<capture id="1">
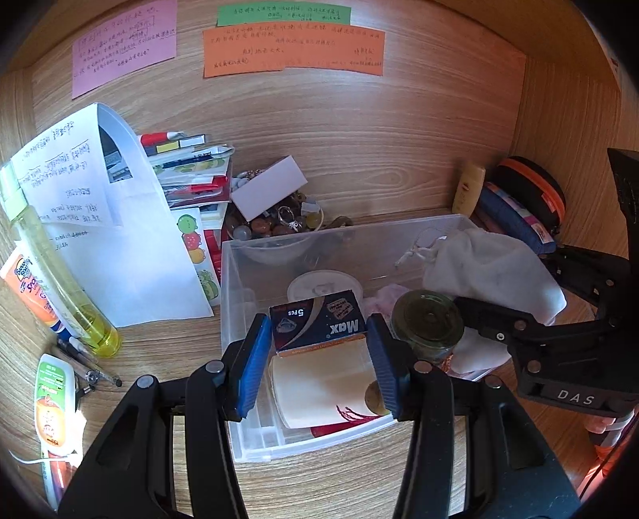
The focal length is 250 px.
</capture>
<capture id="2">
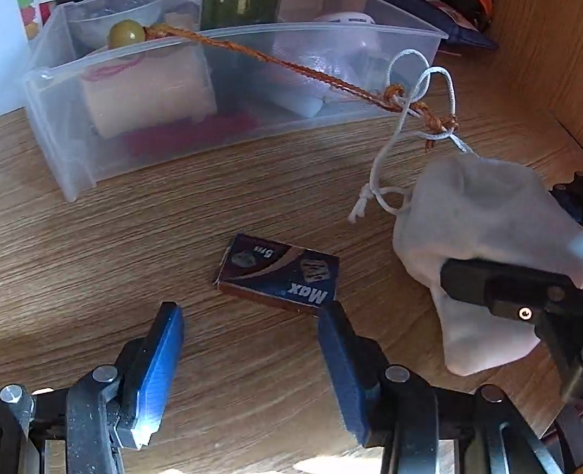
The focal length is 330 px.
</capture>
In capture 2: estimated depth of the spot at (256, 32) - 133 mm
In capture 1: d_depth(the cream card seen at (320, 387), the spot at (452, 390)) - 62 mm
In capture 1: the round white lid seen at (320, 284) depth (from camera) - 215 mm
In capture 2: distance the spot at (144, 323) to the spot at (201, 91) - 111 mm
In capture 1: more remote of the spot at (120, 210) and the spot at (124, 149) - the spot at (120, 210)
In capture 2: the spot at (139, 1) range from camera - 205 mm
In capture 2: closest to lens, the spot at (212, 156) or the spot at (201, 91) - the spot at (201, 91)
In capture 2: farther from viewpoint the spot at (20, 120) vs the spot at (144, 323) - the spot at (20, 120)
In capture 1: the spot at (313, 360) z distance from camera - 134 mm
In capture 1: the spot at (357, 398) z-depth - 118 mm
